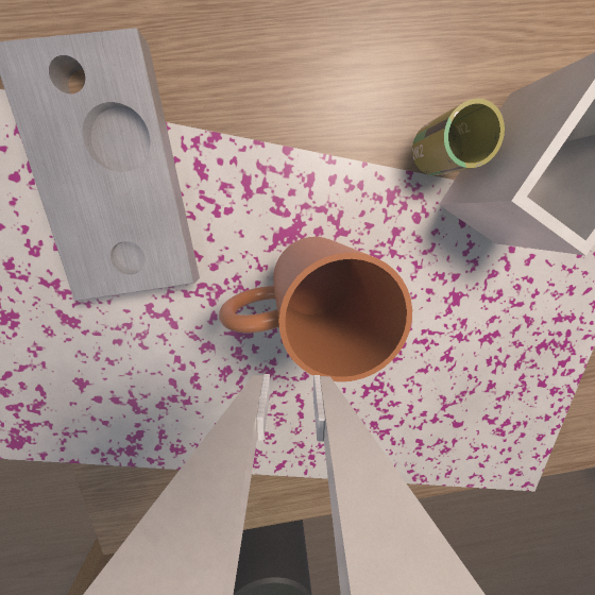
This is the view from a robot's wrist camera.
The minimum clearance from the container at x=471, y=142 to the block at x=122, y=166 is 18.0 cm.
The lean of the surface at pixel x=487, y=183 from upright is 0°.
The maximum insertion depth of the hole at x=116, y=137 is 1.1 cm.
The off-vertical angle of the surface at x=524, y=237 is 0°.
